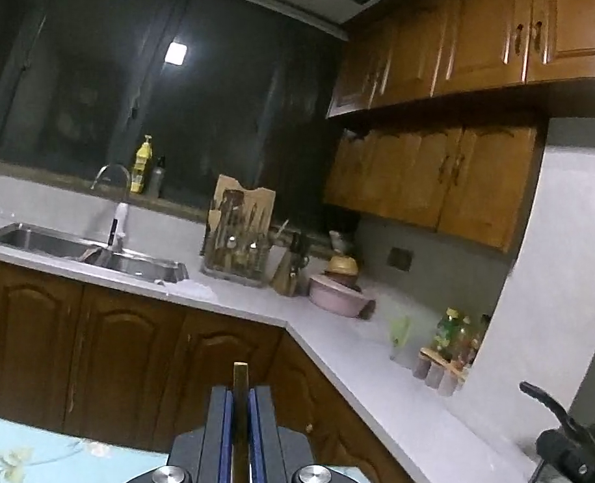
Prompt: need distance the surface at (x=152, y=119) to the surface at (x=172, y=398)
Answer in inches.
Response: ~49.5 in

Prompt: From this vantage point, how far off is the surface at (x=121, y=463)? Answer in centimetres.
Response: ~44.7 cm

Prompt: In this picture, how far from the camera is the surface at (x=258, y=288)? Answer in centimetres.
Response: ~165.9 cm

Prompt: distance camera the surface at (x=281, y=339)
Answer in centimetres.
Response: ~130.0 cm

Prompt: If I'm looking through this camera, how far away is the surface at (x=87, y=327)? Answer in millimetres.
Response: ~1105 mm

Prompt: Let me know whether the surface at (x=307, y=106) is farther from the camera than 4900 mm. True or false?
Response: false

